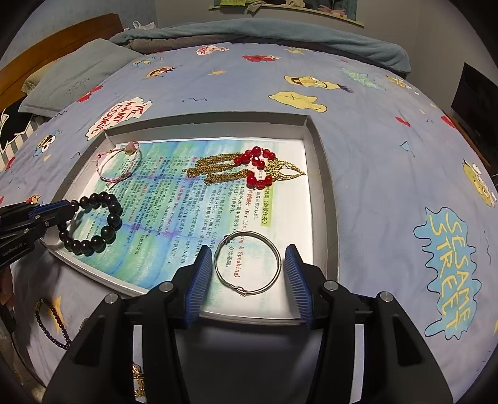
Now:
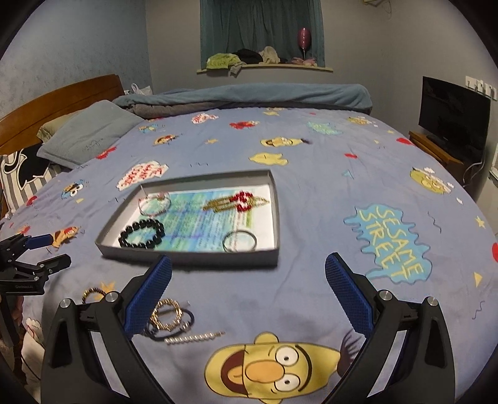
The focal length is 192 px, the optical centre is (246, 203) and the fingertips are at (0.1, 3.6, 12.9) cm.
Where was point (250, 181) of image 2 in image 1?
[272, 130]
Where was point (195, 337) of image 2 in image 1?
out of view
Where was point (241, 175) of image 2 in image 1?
[258, 119]
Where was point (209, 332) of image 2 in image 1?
out of view
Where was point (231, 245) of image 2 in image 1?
[230, 265]
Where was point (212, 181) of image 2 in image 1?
[209, 125]
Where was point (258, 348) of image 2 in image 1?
out of view
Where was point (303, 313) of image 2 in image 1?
out of view
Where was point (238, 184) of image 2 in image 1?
[251, 133]
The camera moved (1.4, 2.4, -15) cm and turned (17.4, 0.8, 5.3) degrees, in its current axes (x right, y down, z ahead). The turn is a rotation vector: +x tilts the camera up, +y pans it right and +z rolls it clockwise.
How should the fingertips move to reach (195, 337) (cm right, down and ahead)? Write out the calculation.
Match in image 1: out of view, so can't triangulate
Depth by eye ≈ 16.0 cm
Right of the camera ≈ -5.3 cm
Down from the camera ≈ 14.1 cm
Offset = (right, down, depth) - fingertips = (-5.3, 14.1, 16.0) - (0.1, 3.6, 12.9) = (-5.4, 10.5, 3.1) cm
Between the fingers? no
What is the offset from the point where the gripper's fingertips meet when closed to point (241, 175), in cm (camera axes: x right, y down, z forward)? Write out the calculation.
Match in image 1: (258, 119)
Lens distortion: small
Without the rotation = (258, 119) rotated by (-17.4, -0.8, -5.3) degrees = (250, 181)
Parallax in x = 250 - 241 = 9 px, too small to triangulate
Depth by eye ≈ 36.8 cm
Right of the camera ≈ -0.8 cm
Down from the camera ≈ -5.4 cm
Offset = (right, down, depth) - fingertips = (-0.8, -5.4, 36.8) - (0.1, 3.6, 12.9) = (-0.9, -9.0, 23.9) cm
Between the fingers? no
